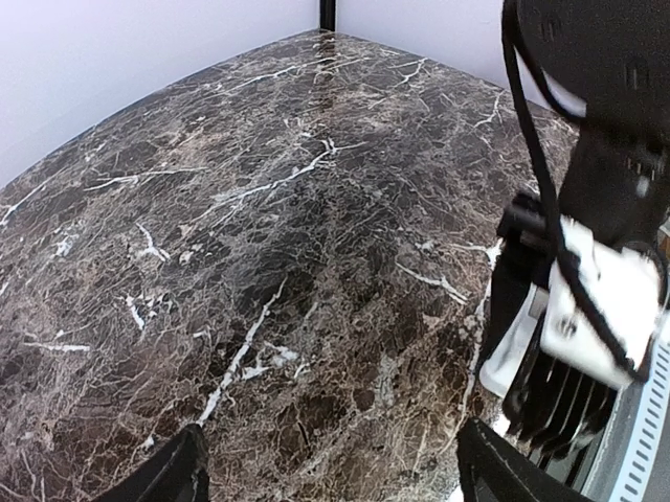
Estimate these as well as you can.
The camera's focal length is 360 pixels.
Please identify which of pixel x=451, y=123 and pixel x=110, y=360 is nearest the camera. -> pixel x=110, y=360
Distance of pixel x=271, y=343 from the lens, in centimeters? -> 26.6
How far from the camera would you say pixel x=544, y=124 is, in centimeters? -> 49.2
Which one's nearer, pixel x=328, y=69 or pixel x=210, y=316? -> pixel x=210, y=316
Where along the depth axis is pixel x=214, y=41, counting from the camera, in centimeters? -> 61.1
